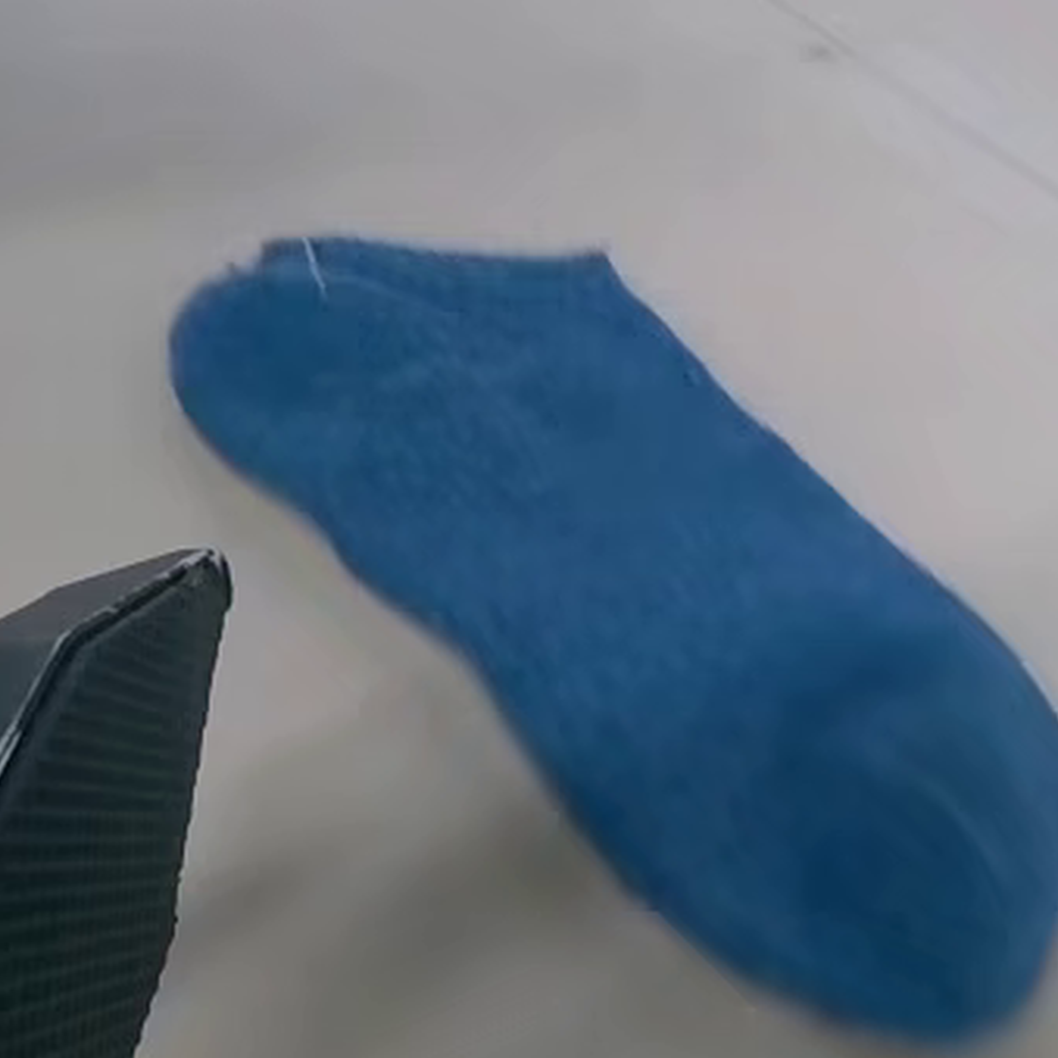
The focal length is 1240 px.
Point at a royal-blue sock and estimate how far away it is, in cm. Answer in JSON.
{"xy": [784, 728], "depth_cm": 17.3}
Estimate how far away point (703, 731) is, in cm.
17.1
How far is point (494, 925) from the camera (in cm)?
14.8
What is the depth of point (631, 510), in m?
0.198
